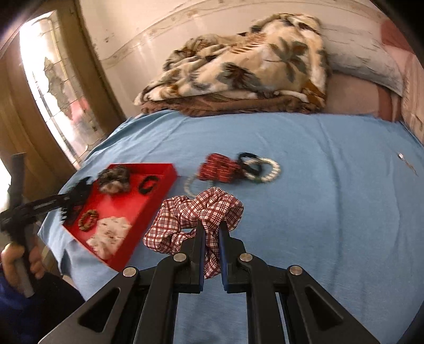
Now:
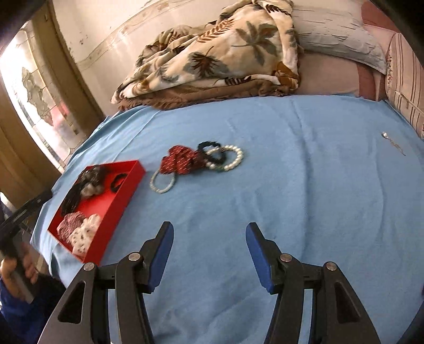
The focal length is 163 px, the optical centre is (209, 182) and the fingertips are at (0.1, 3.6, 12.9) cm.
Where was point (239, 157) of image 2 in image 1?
[276, 170]
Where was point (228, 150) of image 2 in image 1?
[265, 163]
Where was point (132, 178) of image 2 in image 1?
[166, 181]
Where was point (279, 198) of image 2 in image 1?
[313, 212]
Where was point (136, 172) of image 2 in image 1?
[169, 176]
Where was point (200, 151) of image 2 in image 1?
[239, 161]
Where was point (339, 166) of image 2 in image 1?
[363, 184]
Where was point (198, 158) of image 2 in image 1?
[239, 168]
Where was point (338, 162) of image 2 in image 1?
[362, 181]
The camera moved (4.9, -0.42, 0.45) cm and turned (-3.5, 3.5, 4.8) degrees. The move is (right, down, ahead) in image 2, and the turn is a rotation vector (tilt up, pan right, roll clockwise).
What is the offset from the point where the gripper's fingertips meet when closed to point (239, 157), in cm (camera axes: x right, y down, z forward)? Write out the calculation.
Match in image 1: (276, 170)
Lens distortion: too large to triangulate
Depth ~ 28.6 cm
Right of the camera ~ 5.3 cm
Down from the camera ~ -4.6 cm
From the fingertips = (right, down, depth) - fingertips = (5.3, -4.6, 28.6) - (0.1, 3.6, 12.9) = (5.2, -8.2, 15.7) cm
Would the fingertips close on that exact spot? no
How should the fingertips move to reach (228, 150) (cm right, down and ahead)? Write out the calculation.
Match in image 1: (265, 163)
Lens distortion: too large to triangulate
Depth ~ 31.2 cm
Right of the camera ~ 3.7 cm
Down from the camera ~ -6.3 cm
From the fingertips = (right, down, depth) - fingertips = (3.7, -6.3, 31.2) - (0.1, 3.6, 12.9) = (3.6, -9.9, 18.3) cm
Would the fingertips close on that exact spot? no
